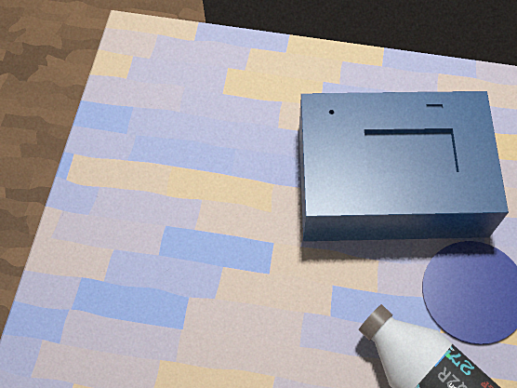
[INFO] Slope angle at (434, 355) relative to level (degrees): 10 deg
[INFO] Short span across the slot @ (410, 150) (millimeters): 45mm
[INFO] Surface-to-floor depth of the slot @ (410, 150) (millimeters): 8mm
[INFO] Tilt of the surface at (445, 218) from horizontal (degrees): 89 deg
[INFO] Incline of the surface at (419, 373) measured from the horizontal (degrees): 26 deg
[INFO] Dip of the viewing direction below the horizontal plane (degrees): 66 deg
